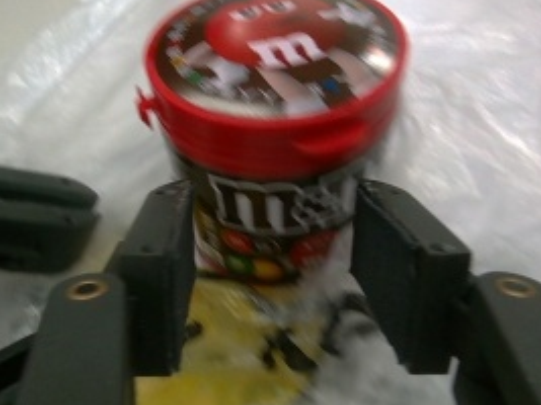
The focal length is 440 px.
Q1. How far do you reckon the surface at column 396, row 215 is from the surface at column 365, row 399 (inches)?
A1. Somewhere around 2.5 inches.

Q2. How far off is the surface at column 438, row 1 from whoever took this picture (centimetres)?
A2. 25.6 centimetres.

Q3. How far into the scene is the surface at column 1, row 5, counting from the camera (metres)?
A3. 0.210 metres or so.

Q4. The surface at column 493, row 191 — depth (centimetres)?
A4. Around 16.4 centimetres.

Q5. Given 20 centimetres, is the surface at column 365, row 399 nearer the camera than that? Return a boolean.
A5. true

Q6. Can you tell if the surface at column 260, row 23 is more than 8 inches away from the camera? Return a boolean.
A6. false

